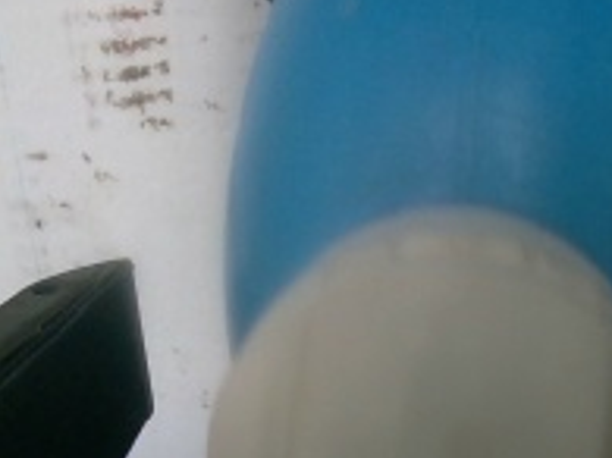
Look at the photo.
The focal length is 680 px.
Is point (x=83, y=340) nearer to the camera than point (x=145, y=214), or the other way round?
point (x=83, y=340)
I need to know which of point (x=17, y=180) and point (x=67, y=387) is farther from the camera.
point (x=17, y=180)
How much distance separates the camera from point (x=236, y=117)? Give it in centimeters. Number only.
29.6
